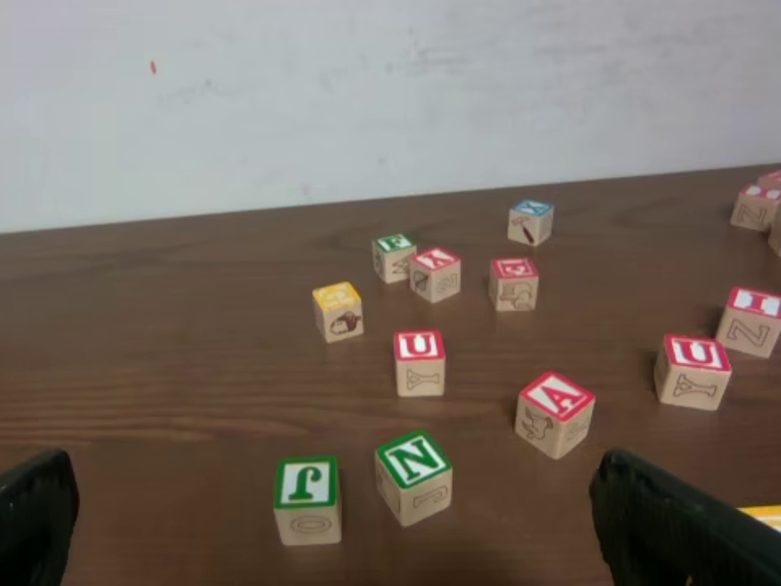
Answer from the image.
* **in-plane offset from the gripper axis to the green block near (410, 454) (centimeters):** right by 4.1; down by 11.6
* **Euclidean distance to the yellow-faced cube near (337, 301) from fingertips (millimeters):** 293
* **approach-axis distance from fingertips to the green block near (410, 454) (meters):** 0.132
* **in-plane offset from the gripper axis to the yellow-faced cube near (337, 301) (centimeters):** right by 0.6; down by 10.3
